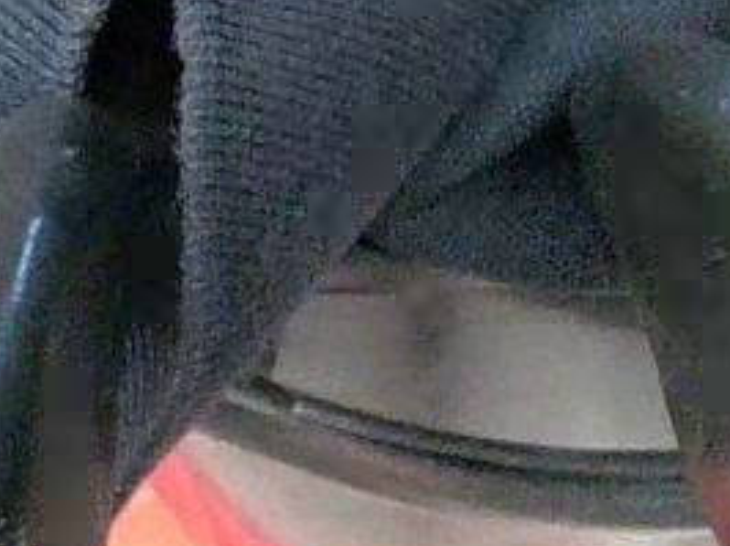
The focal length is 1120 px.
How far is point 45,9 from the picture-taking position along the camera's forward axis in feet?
0.314

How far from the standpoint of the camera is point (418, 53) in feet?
0.308

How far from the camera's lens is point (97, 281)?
7.5cm

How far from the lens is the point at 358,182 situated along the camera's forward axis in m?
0.095

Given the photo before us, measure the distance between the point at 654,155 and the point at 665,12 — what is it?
0.020 metres

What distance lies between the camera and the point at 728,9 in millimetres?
102

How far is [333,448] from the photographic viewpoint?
156 millimetres

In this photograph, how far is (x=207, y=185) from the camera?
0.276 feet

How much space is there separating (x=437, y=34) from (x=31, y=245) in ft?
0.138

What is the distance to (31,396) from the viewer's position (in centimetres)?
6.2

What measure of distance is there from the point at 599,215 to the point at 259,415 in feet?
0.216

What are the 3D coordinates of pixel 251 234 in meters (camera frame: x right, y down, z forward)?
(-0.009, -0.003, 0.088)

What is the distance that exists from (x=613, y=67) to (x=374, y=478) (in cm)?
8.1

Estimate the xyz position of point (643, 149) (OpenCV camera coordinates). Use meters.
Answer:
(0.022, -0.010, 0.091)

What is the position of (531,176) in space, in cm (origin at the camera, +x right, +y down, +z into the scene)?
(1.6, -1.0, 11.0)

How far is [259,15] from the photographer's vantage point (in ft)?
0.275
